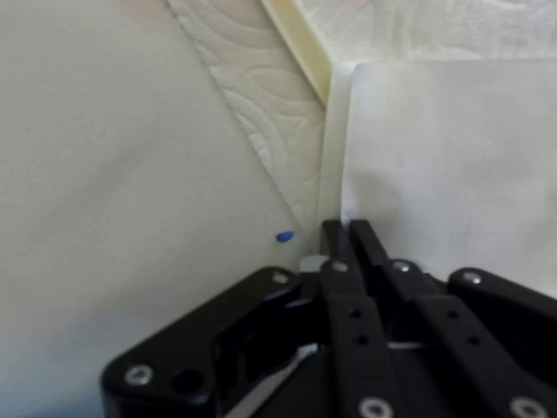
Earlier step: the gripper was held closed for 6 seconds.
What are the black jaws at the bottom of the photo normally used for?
Gripping and picking up objects
From the camera, how far is the spot at (x=301, y=49)? Tell me briefly.
About 14.3 centimeters from the camera.
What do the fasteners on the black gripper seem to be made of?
The fasteners look like they are made of silvery metal.
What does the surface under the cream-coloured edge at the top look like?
White with a raised swirly pattern
Can you tell how far pixel (x=470, y=22) is from the camera? Tell me briefly.
Roughly 14.2 centimeters.
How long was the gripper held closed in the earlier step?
6 seconds
